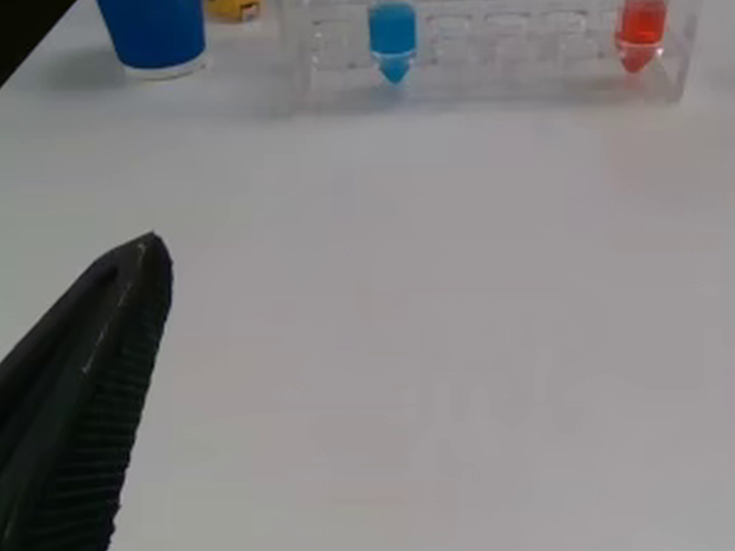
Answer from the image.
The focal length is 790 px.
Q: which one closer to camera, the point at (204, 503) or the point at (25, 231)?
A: point at (204, 503)
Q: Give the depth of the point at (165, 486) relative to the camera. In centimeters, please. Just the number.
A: 27.1
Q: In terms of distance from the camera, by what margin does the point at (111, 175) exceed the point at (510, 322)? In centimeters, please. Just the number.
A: 11.2
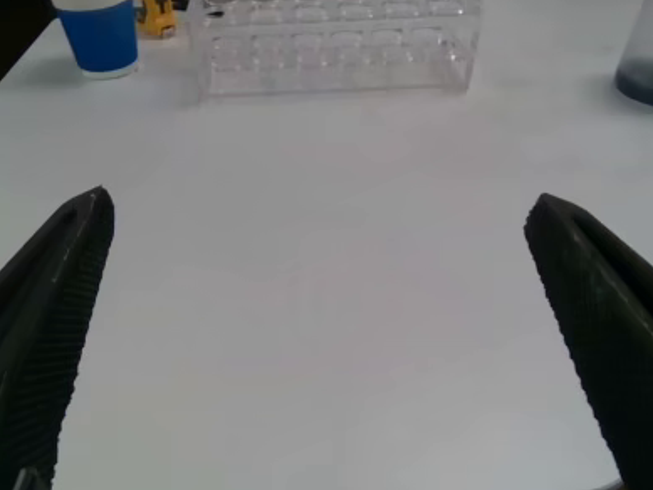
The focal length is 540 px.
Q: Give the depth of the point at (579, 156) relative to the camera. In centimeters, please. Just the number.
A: 40.2
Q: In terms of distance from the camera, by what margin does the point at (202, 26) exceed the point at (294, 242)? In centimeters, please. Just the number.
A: 9.5
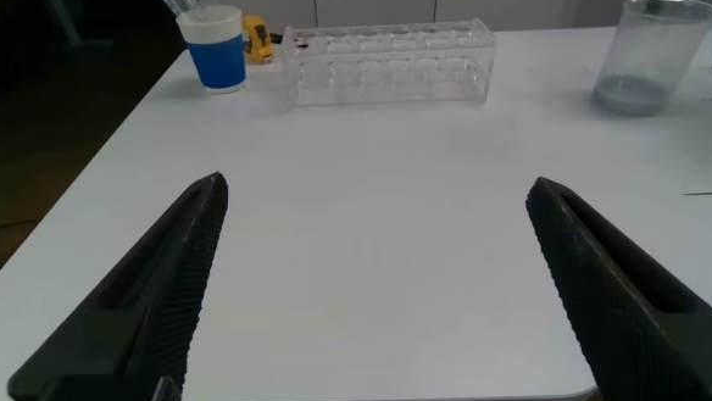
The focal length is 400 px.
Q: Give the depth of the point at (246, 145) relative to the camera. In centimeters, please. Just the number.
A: 41.0
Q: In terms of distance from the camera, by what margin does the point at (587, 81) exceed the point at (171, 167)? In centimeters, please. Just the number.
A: 12.1
